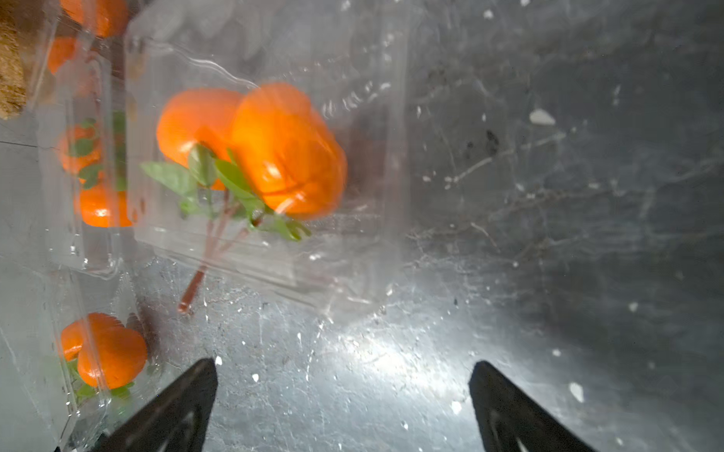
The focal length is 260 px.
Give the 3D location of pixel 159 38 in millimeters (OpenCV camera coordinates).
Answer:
(-212, -184, 257)

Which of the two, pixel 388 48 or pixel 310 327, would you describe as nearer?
pixel 388 48

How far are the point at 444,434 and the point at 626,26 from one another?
182 millimetres

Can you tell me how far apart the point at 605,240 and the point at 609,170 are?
2.5 cm

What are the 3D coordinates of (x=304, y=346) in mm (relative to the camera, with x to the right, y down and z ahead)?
(-41, 79, 182)

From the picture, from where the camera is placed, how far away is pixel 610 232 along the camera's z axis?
10.6cm

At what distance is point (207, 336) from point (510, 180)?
10.68 inches

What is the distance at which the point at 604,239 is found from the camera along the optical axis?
10.6cm

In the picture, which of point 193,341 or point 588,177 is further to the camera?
point 193,341

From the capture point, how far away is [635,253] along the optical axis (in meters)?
0.103

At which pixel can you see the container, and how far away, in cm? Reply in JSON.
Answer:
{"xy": [350, 72], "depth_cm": 15.5}

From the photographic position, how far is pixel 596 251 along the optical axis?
0.108 metres

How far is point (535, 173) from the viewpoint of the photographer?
11.6 centimetres

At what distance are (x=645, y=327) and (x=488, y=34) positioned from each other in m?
0.126

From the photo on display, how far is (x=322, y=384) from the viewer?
6.92 inches

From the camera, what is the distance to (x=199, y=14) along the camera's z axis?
0.732 ft

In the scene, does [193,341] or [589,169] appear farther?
[193,341]

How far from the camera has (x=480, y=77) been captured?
123 mm
